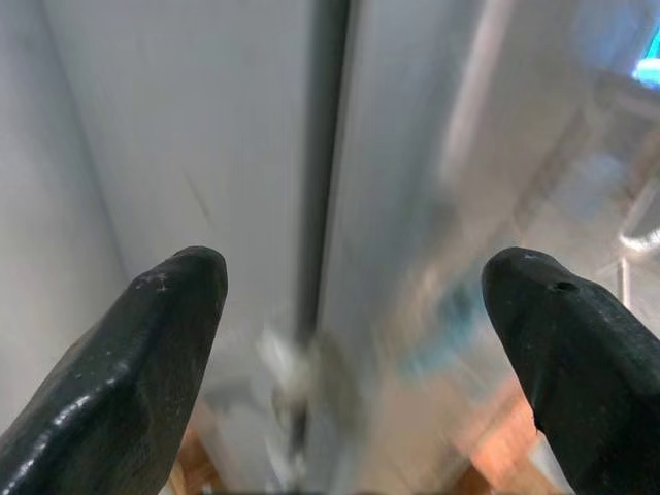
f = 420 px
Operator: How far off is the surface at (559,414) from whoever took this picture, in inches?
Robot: Approximately 2.8 in
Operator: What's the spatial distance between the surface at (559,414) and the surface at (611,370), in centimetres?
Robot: Approximately 1.6 cm
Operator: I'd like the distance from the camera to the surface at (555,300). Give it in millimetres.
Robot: Approximately 74 mm
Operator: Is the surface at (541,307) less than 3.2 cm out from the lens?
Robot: No
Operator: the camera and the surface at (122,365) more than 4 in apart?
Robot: No
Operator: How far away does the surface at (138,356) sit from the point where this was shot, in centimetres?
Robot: Approximately 6.0 cm
